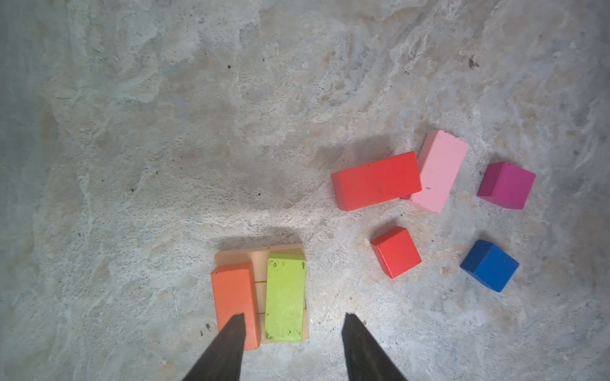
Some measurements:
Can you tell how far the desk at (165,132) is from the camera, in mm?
Around 182 mm.
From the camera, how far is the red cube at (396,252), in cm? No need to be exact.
Around 18 cm.
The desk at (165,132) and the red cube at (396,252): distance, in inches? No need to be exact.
Around 8 in.
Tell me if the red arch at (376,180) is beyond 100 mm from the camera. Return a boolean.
True
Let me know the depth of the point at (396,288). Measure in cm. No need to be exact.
Around 19 cm.
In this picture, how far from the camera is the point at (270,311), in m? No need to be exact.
Around 0.16 m.
